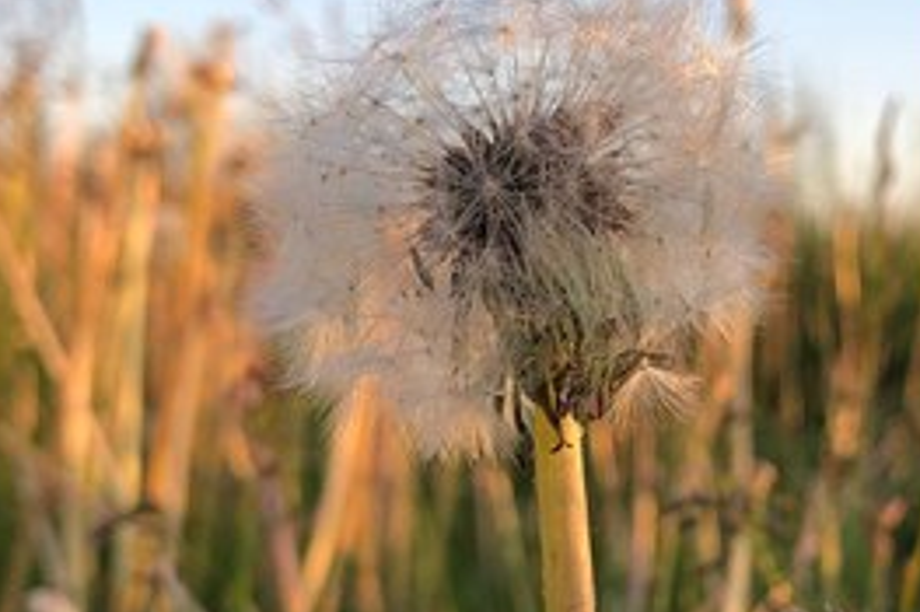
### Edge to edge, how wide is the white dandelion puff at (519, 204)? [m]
0.045

